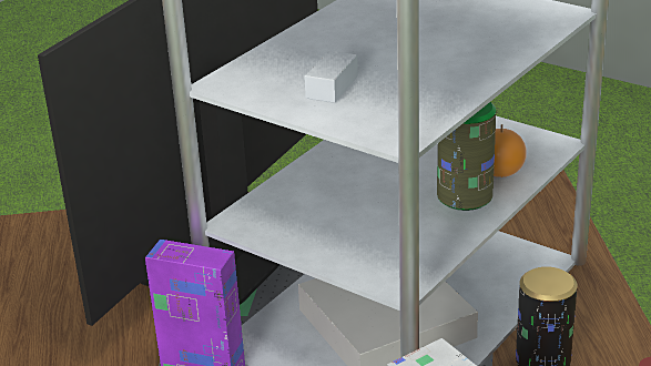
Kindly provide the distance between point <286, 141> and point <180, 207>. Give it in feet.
1
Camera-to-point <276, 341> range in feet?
5
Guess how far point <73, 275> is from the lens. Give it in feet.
5
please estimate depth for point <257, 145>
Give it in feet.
6
